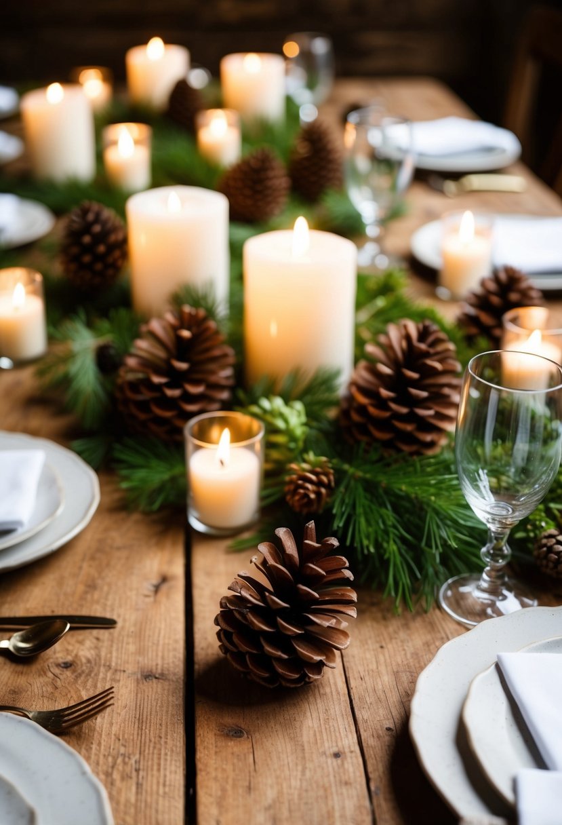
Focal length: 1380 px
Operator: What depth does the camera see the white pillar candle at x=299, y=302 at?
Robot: approximately 0.960 meters
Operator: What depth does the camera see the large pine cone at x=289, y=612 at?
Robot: approximately 0.761 meters
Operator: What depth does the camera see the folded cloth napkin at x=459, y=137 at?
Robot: approximately 1.555 meters
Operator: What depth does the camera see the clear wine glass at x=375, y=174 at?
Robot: approximately 1.245 meters
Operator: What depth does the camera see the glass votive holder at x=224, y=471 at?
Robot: approximately 0.864 meters
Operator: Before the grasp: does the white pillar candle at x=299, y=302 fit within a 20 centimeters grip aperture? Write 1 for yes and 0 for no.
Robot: 1
